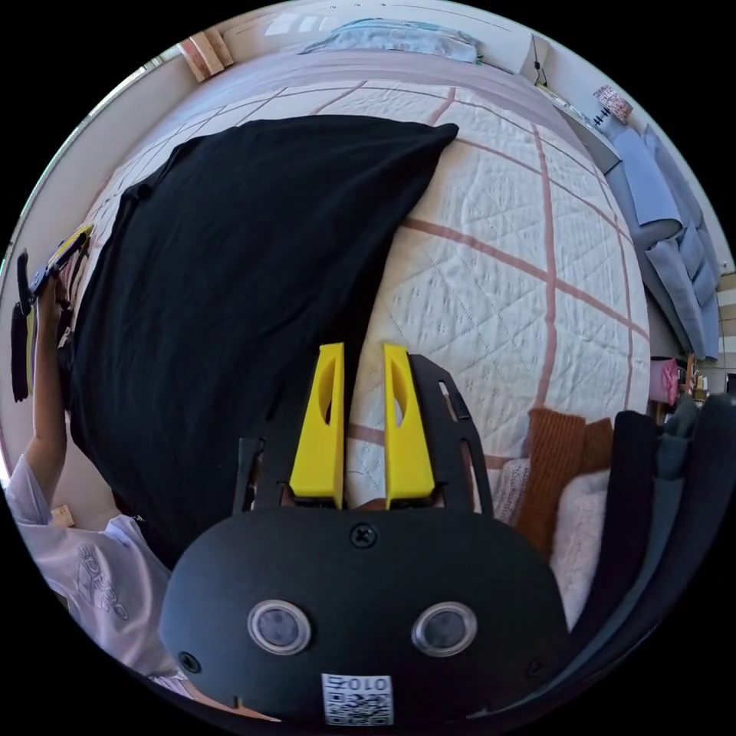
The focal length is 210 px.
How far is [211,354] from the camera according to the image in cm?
17.3

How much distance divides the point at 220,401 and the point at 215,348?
0.05 m

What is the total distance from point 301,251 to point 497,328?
0.634ft

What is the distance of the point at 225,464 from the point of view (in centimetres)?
17.4

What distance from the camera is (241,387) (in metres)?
0.17

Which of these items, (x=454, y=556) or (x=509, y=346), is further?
(x=509, y=346)

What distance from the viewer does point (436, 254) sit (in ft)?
0.58

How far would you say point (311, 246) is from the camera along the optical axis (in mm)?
172

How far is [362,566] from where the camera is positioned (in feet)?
0.13

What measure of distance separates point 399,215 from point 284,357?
0.17 m

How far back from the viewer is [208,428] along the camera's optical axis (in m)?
0.17

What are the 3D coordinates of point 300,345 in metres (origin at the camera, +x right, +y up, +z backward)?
(-0.057, 0.025, -0.175)

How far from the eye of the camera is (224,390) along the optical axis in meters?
0.17

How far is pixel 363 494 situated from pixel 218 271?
261 mm

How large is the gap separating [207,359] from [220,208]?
0.19 m

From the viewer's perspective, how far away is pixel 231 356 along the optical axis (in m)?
0.17

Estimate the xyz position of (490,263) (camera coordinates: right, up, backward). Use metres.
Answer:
(0.120, 0.111, -0.176)

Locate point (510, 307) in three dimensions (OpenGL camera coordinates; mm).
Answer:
(137, 66, -176)

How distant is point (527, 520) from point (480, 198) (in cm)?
32.5

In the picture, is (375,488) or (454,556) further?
(375,488)

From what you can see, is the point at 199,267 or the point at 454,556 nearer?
the point at 454,556
